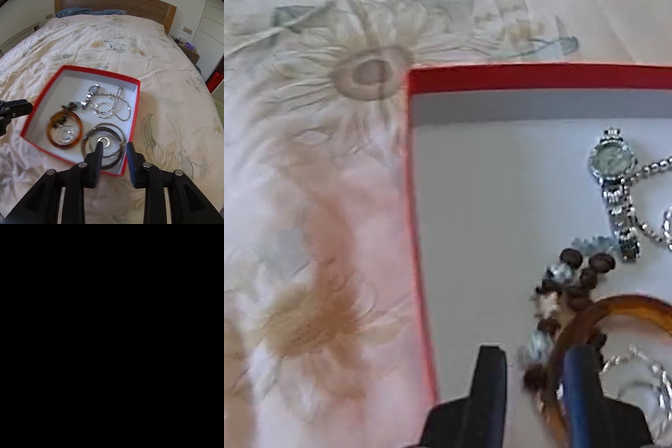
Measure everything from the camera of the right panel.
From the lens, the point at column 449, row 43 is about 30.4 cm away.
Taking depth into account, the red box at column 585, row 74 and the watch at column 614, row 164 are 4.9 cm apart.
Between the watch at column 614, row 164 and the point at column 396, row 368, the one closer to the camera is the point at column 396, row 368.
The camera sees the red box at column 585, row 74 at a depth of 24.5 cm.
